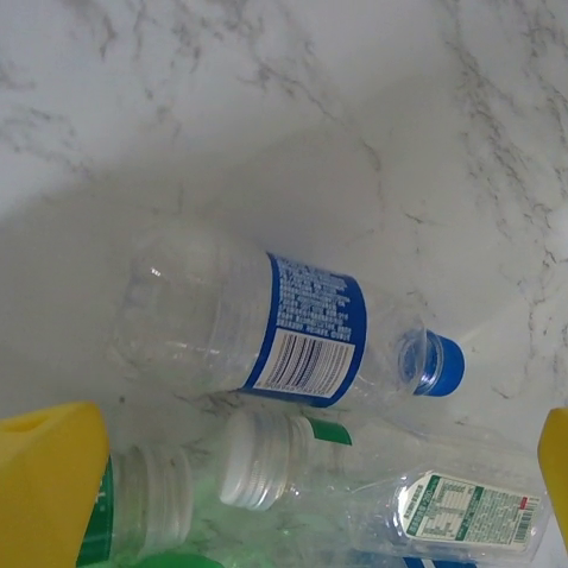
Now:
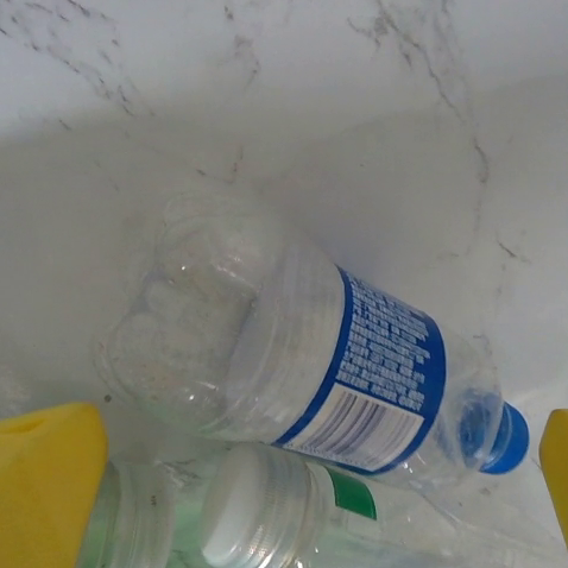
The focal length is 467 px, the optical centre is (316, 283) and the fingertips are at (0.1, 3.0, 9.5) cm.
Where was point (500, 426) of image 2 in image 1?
[431, 351]
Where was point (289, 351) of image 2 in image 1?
[237, 312]
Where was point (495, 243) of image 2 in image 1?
[402, 215]
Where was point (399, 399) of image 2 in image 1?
[331, 334]
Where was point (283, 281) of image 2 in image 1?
[220, 266]
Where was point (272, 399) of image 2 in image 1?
[239, 352]
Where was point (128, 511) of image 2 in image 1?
[155, 473]
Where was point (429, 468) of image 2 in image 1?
[373, 387]
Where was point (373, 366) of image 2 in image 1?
[304, 312]
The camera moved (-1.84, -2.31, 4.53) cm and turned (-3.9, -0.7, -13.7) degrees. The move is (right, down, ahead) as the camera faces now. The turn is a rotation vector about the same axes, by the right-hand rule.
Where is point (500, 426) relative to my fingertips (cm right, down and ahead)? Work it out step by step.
In image 1: (431, 351)
Lens distortion: small
Corrected for the turn = (431, 351) rotated by (3.9, 0.7, 13.7) degrees = (420, 345)
Shift in y = 345 − 426 = -81 px
Pixels from centre = 345 − 283 = 62 px
Depth = (focal length × move down − pixels from centre × move ahead) ÷ shift = (467 × (-2.31) − 62 × 4.53) ÷ (-81) = (-1078.77 − 280.86) ÷ (-81) = -1359.63 ÷ (-81) = 16.8 cm
Right of the camera = (x − centre x) × depth ÷ focal length = (500 − 316) × 16.8 ÷ 467 = 6.6 cm
Down from the camera = (y − centre y) × depth ÷ focal length = (426 − 283) × 16.8 ÷ 467 = 5.1 cm
From the fingertips = (right, down, depth) − fingertips = (6.6, 5.1, 16.8) − (0.1, 3.0, 9.5) = (6.5, 2.1, 7.3) cm
Would the fingertips close on that exact spot? no
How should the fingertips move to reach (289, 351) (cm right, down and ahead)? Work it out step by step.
In image 1: (237, 312)
Lens distortion: small
Corrected for the turn = (237, 312) rotated by (3.9, 0.7, 13.7) degrees = (242, 262)
Shift in y = 262 − 351 = -89 px
Pixels from centre = 262 − 283 = -21 px
Depth = (focal length × move down − pixels from centre × move ahead) ÷ shift = (467 × (-2.31) − (-21) × 4.53) ÷ (-89) = (-1078.77 − (-95.13)) ÷ (-89) = -983.64 ÷ (-89) = 11.1 cm
Right of the camera = (x − centre x) × depth ÷ focal length = (289 − 316) × 11.1 ÷ 467 = -0.6 cm
Down from the camera = (y − centre y) × depth ÷ focal length = (351 − 283) × 11.1 ÷ 467 = 1.6 cm
From the fingertips = (right, down, depth) − fingertips = (-0.6, 1.6, 11.1) − (0.1, 3.0, 9.5) = (-0.7, -1.4, 1.6) cm
Would the fingertips close on that exact spot? no
